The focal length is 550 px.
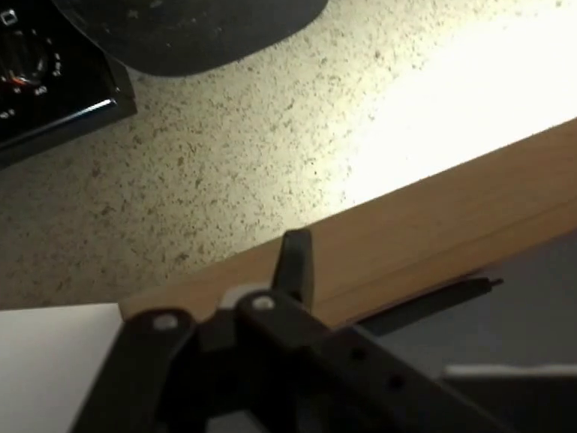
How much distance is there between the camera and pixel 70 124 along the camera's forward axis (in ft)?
2.07

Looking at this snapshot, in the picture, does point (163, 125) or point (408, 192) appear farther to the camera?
point (163, 125)

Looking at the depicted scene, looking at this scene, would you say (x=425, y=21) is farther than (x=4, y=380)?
Yes

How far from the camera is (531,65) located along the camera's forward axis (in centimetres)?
63.9

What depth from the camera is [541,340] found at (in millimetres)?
546

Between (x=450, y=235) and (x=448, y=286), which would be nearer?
(x=450, y=235)

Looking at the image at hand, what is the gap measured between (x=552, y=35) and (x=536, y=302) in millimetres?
333

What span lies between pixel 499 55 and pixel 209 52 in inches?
13.79

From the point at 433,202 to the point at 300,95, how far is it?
0.38m

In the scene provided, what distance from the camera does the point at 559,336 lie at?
53.0cm

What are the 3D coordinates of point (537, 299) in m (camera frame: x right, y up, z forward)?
(0.258, -0.087, 0.547)

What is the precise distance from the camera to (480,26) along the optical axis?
2.157 ft

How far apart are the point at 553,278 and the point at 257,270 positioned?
0.33 metres

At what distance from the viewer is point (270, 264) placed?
0.37 meters

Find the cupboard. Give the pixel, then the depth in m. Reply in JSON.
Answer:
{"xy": [515, 196], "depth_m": 0.344}

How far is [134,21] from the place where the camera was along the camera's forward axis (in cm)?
56.9

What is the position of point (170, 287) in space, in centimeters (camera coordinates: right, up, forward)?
(-7.7, -4.7, 38.1)

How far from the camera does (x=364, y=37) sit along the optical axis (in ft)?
2.25

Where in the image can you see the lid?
(431,304)
